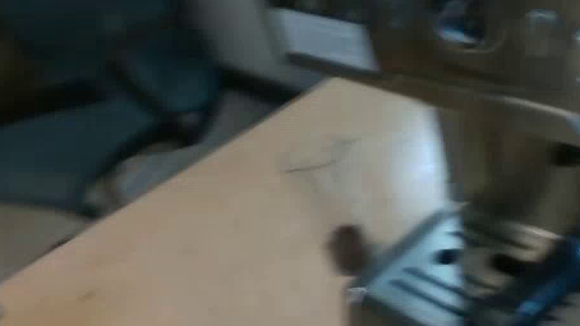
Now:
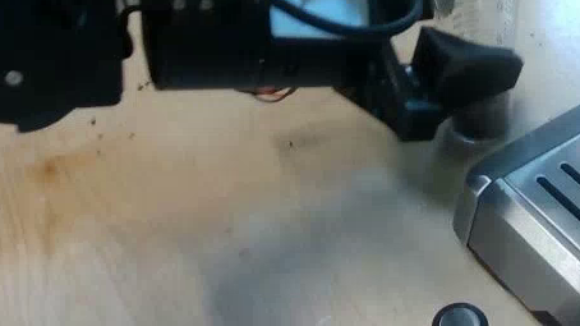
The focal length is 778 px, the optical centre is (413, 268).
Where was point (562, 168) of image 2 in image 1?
[407, 270]
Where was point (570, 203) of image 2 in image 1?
[417, 291]
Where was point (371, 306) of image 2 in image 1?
out of view
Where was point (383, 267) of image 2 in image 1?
out of view
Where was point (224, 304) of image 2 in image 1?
out of view
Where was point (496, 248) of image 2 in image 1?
out of view
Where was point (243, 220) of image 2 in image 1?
out of view
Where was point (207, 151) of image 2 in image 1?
out of view
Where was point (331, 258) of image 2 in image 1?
out of view
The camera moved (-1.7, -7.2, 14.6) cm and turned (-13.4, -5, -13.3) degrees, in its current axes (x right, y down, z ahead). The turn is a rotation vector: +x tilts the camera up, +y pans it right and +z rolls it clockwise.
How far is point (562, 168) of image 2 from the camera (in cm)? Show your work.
Same point in image 1: (407, 270)
Lens distortion: small
Without the rotation = (407, 270) rotated by (13.4, 5, 13.3) degrees = (497, 93)
Parallax in y = 93 - 168 = -75 px
Pixels from centre = 93 - 268 = -175 px
Depth = (focal length · move down - pixels from centre · move ahead) / parallax = (778 · (-7.2) - (-175) · 14.6) / (-75) = (-5601.6 - (-2555)) / (-75) = -3046.6 / (-75) = 40.6 cm
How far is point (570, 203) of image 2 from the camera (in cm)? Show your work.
Same point in image 1: (417, 291)
Lens distortion: small
Without the rotation = (417, 291) rotated by (13.4, 5, 13.3) degrees = (502, 116)
Parallax in y = 116 - 203 = -87 px
Pixels from centre = 116 - 268 = -152 px
Depth = (focal length · move down - pixels from centre · move ahead) / parallax = (778 · (-7.2) - (-152) · 14.6) / (-87) = (-5601.6 - (-2219.2)) / (-87) = -3382.4 / (-87) = 38.9 cm
